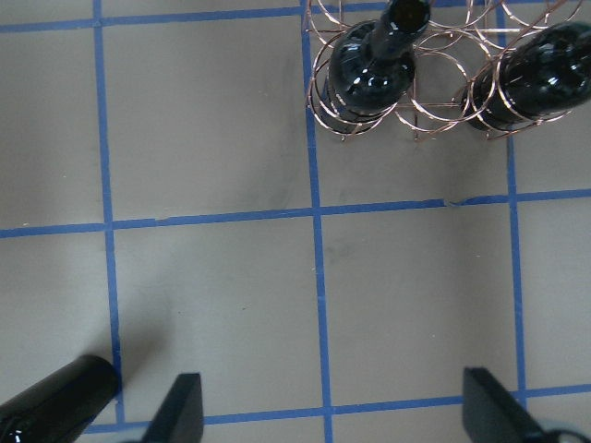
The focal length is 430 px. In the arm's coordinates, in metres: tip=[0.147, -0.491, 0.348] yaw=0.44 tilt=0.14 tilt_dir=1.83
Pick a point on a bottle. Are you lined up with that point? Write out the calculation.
Bottle: pixel (370, 74)
Where the gripper would land: (301, 283)
Gap right in the image ≈ 0.050 m
Gap up in the image ≈ 0.179 m
Image right, in the arm's axes = (cos(yaw), sin(yaw)) = (cos(0.44), sin(0.44)) = (0.905, 0.426)
Image up, in the arm's axes = (-sin(yaw), cos(yaw)) = (-0.426, 0.905)
Move = gap right × image right + gap up × image up = 0.050 × (0.905, 0.426) + 0.179 × (-0.426, 0.905) = (-0.031, 0.183) m
Goal = tip + move = (0.147, -0.491) + (-0.031, 0.183) = (0.116, -0.308) m
Distance to move = √((-0.031)² + 0.183²) = 0.186 m
Lined up (within 0.02 m)? 0.186 ≥ 0.02, so no
